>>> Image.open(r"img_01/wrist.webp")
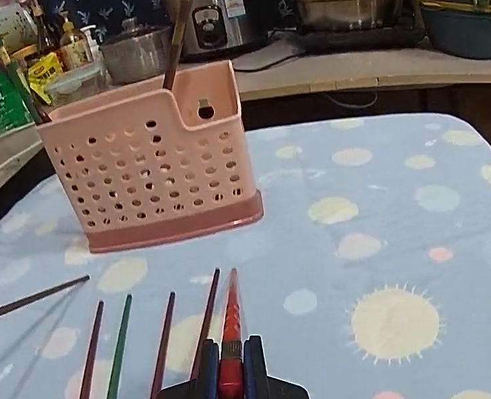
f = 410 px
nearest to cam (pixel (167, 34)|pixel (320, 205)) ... pixel (320, 205)
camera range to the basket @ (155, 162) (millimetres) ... 363
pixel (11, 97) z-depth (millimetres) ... 799
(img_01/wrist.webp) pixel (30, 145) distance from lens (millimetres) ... 622
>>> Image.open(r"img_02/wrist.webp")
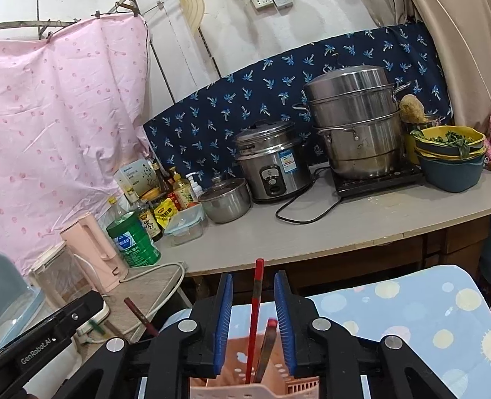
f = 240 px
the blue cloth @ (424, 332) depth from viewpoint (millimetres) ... 240
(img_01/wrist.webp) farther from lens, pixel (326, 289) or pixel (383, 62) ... pixel (383, 62)
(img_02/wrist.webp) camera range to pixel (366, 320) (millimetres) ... 321
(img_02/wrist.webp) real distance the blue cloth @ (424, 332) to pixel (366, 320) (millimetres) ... 107
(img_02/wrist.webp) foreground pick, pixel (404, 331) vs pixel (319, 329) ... pixel (319, 329)
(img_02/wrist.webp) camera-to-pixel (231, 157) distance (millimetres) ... 1139
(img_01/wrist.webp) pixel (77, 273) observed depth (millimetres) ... 384
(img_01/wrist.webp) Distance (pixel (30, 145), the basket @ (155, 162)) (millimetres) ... 383
